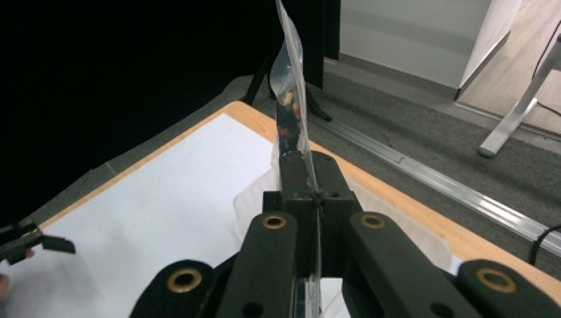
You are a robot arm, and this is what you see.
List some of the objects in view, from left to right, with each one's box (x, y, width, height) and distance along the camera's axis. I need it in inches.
- black curtain: [0, 0, 269, 225], 42.8 in
- white plastic bowl: [234, 168, 220, 150], 15.5 in
- black curtain: [267, 0, 73, 89], 51.5 in
- metal table leg: [478, 34, 83, 124], 51.7 in

